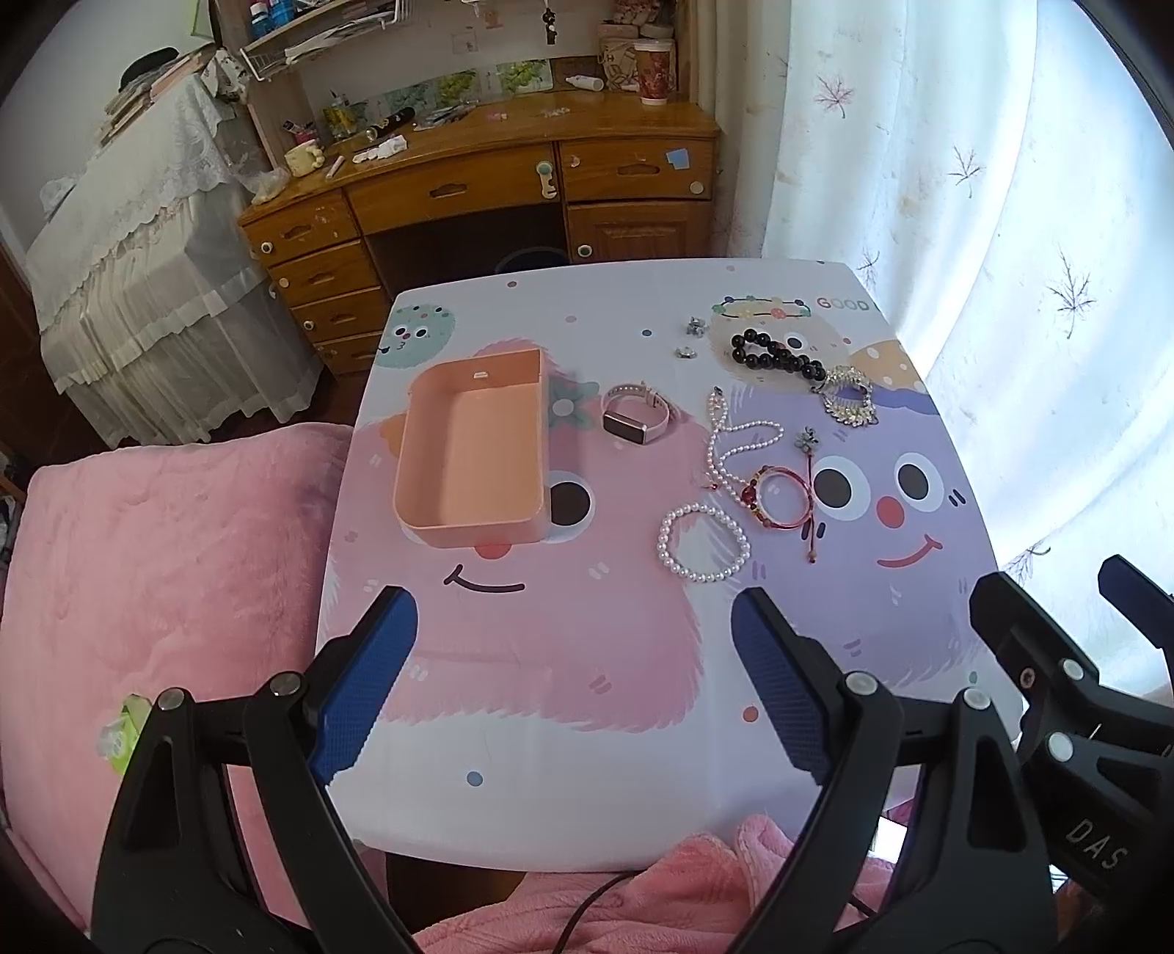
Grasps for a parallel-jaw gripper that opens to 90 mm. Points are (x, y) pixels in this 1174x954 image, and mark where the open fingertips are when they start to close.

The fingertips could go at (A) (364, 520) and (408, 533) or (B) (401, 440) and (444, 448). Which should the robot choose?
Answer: B

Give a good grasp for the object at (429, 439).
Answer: [[398, 432], [451, 426]]

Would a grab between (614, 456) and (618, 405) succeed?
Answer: Yes

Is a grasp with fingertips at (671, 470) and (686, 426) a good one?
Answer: No

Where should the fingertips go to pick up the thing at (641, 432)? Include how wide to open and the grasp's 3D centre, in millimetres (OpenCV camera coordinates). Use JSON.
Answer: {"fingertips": [[616, 455], [633, 412]], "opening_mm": 53, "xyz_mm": [48, -26, 424]}

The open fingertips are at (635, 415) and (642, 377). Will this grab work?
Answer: Yes

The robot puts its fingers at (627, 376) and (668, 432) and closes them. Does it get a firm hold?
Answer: No

